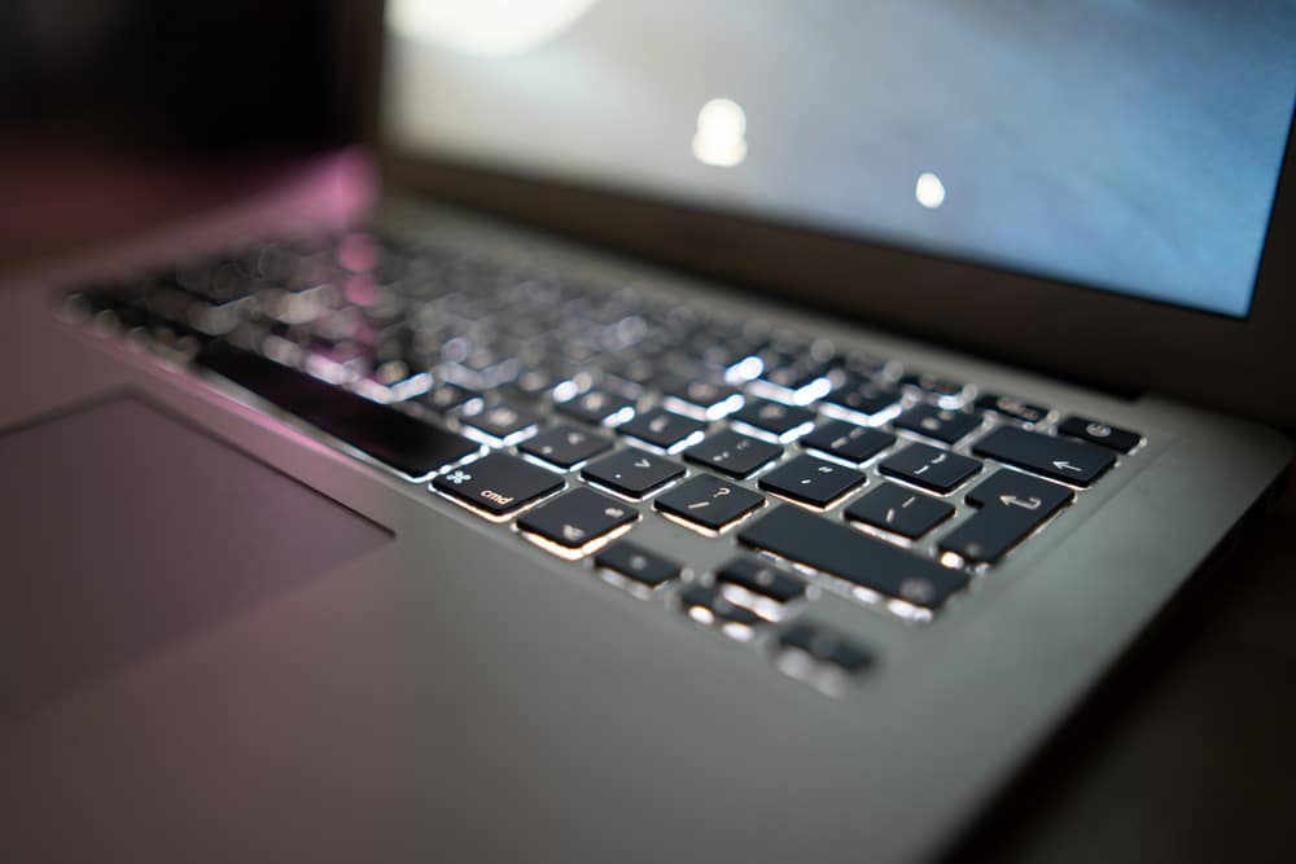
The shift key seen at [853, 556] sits 26 cm from the camera.
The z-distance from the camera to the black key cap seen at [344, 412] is 32 cm.
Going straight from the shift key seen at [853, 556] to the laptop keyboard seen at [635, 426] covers 7 cm.
